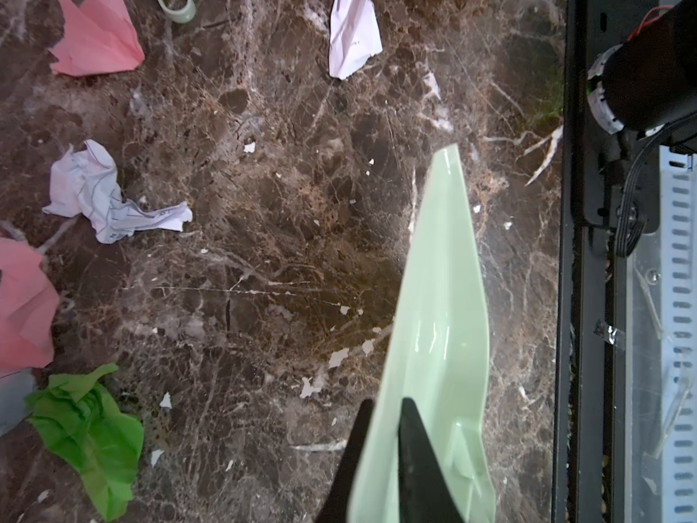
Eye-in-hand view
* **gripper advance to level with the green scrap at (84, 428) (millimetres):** 41
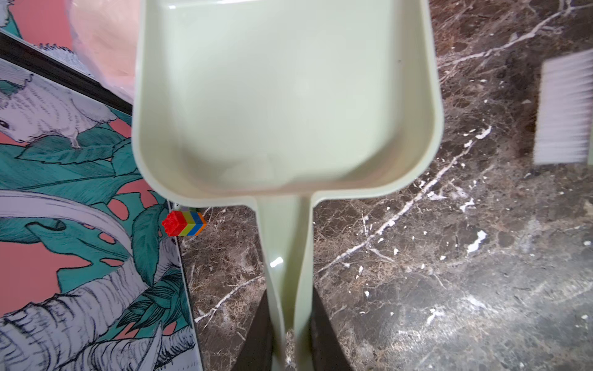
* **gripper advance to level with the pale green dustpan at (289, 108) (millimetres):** 48
